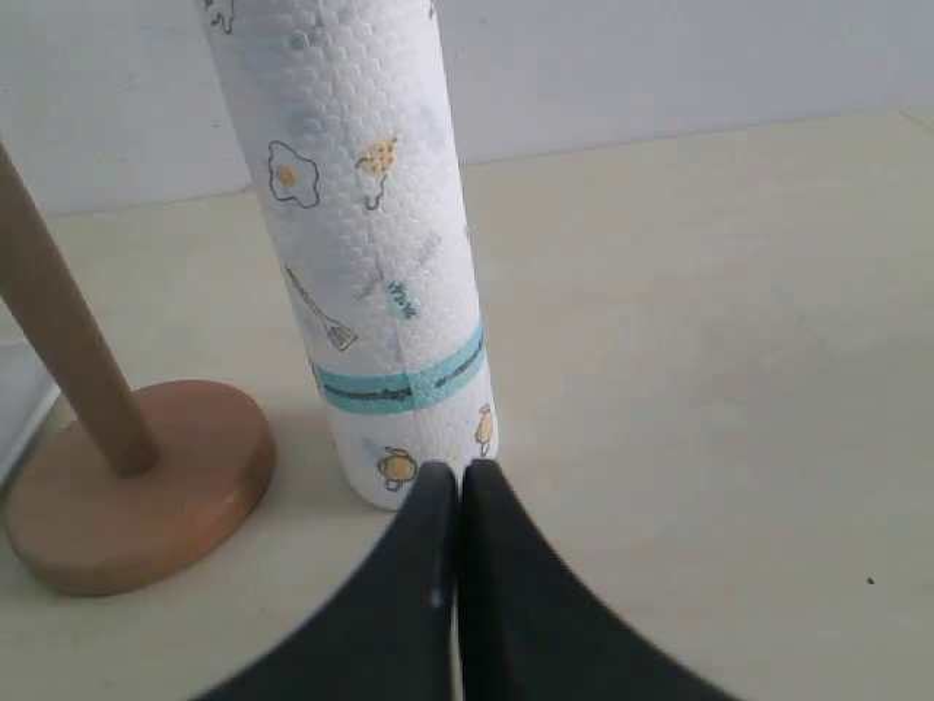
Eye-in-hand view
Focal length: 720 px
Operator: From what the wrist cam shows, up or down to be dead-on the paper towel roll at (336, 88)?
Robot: Up.
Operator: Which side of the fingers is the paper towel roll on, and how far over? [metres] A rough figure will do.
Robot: 0.04 m to the left.
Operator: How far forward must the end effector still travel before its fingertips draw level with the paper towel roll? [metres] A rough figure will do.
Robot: 0.15 m.
